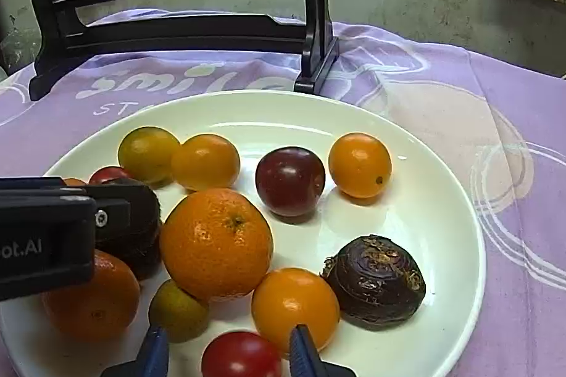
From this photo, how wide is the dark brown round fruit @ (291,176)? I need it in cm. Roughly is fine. 4 centimetres
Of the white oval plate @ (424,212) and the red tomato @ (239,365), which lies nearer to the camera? the red tomato
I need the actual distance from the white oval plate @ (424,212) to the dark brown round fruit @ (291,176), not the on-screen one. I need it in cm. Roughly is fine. 8 centimetres
